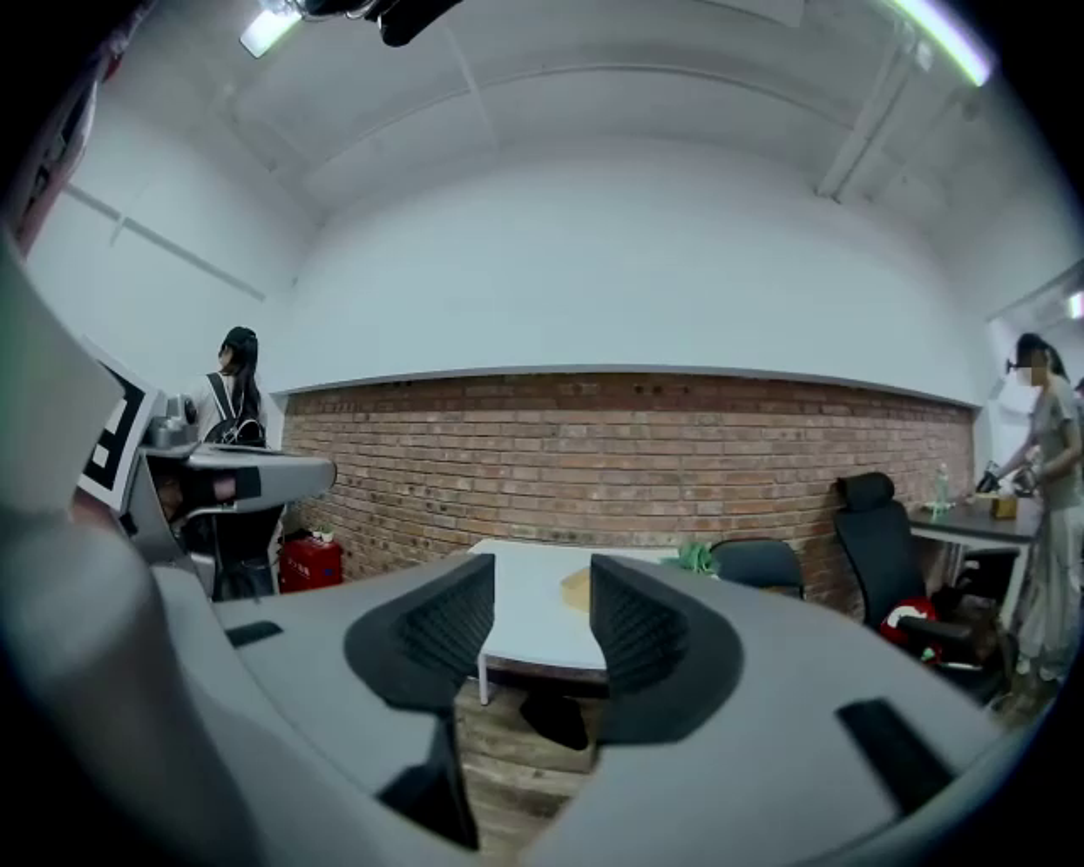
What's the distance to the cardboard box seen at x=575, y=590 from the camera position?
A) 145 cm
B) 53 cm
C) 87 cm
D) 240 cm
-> B
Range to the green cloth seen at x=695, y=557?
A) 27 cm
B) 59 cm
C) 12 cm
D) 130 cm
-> B
